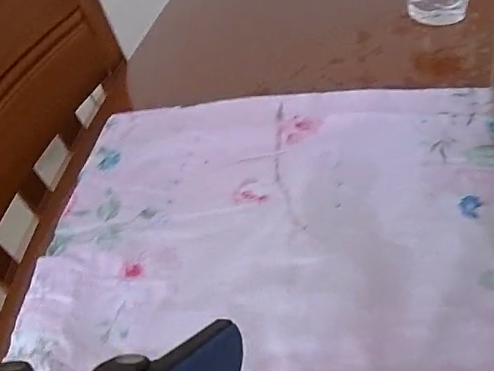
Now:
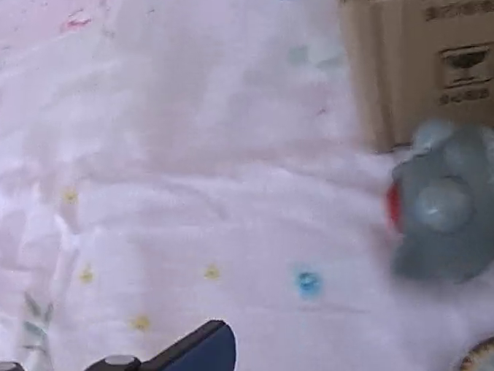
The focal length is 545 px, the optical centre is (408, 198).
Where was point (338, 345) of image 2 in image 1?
out of view
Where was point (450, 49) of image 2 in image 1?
out of view
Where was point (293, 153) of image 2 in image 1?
out of view
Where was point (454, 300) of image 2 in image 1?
out of view
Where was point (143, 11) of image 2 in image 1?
[327, 203]
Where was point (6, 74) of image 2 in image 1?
[180, 236]
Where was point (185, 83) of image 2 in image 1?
[389, 294]
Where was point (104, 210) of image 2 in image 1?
out of view
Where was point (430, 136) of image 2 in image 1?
out of view
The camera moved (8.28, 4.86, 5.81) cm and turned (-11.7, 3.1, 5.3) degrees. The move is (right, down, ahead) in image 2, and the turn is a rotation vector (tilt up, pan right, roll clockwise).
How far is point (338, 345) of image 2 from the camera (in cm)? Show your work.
In image 1: out of view, so can't triangulate
Depth ≈ 17.6 cm
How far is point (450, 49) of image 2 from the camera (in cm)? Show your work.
In image 1: out of view, so can't triangulate
Depth ≈ 17.5 cm
